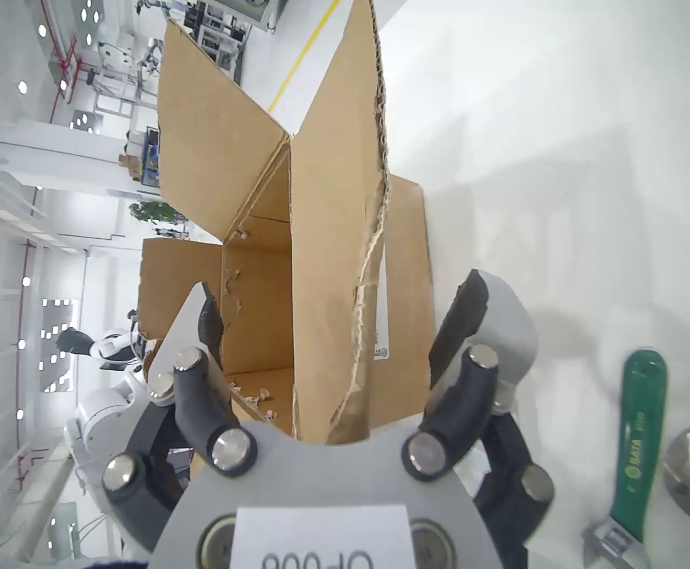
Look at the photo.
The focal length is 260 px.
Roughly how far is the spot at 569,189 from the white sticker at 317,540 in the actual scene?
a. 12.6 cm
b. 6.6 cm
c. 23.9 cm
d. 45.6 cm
c
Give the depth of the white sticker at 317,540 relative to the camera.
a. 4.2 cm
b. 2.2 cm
a
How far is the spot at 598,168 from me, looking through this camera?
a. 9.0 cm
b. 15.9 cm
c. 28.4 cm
b
